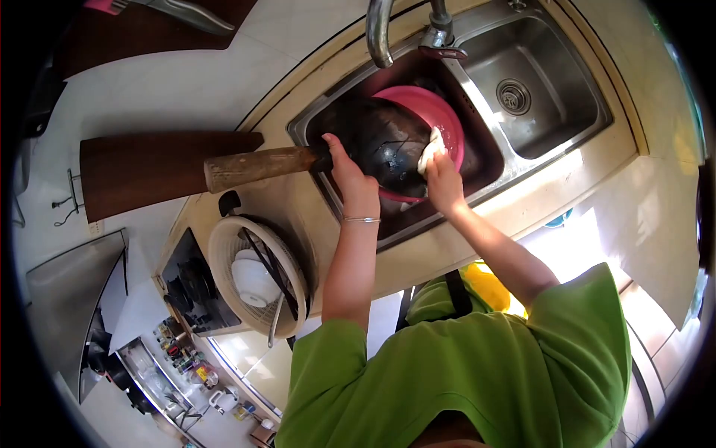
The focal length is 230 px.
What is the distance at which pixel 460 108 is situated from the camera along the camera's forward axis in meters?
0.468

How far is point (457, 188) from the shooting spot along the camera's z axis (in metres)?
0.342

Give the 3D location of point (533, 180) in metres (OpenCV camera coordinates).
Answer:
(0.331, -0.071, 0.354)

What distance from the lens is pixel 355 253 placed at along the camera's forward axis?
333mm

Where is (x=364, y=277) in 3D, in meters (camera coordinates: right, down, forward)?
(0.000, 0.091, 0.336)

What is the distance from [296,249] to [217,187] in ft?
1.127

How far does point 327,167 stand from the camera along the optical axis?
0.335 meters

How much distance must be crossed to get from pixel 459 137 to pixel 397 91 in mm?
188

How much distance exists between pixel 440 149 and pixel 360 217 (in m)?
0.199

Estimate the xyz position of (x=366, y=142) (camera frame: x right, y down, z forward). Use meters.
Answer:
(0.004, -0.123, 0.366)

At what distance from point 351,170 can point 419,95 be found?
32.0cm

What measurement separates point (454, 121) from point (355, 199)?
33.9 centimetres

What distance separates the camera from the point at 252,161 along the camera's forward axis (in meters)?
0.239

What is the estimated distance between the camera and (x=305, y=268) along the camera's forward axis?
1.786 feet

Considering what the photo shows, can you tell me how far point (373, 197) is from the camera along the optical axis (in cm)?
34.5

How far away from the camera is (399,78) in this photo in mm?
512

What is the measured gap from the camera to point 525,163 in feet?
1.235
